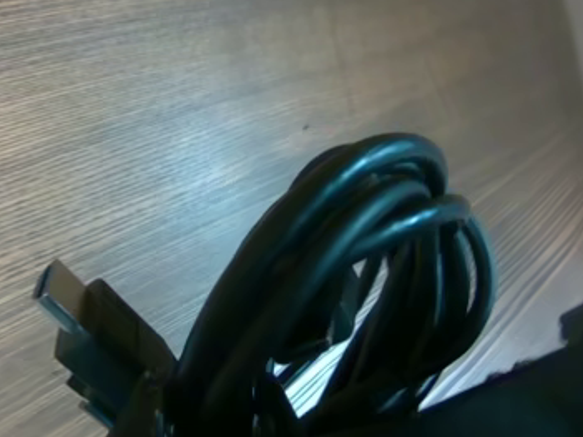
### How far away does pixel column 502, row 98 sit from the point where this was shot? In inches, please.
Roughly 24.5 in.

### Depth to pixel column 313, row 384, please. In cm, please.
Roughly 39.9 cm.

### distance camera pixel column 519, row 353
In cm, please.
Roughly 61.1 cm.

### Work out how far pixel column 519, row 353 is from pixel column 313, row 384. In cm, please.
Roughly 30.9 cm.

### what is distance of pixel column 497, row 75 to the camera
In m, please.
Roughly 0.619 m.

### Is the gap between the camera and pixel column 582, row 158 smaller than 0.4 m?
No.

